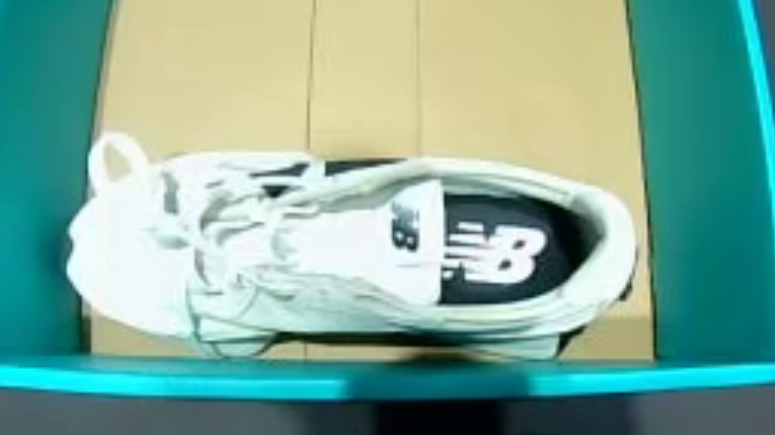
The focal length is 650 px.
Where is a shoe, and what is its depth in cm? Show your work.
Pixel: (223, 250)
Opposite edges: (345, 339), (358, 166)
Size in the image = √((358 − 345)² + (339 − 166)²) = 173 px
True size ≈ 7.4 cm
Distance from the camera = focal length × true size / size in the image = 650 × 7.4 / 173 = 27.8 cm
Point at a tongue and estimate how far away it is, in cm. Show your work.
Pixel: (384, 244)
Opposite edges: (290, 241), (442, 241)
Size in the image = 442 − 290 = 152 px
True size ≈ 6.5 cm
Distance from the camera = focal length × true size / size in the image = 650 × 6.5 / 152 = 27.8 cm
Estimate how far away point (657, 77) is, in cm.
36.8
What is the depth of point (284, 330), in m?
0.279
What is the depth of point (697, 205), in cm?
32.9
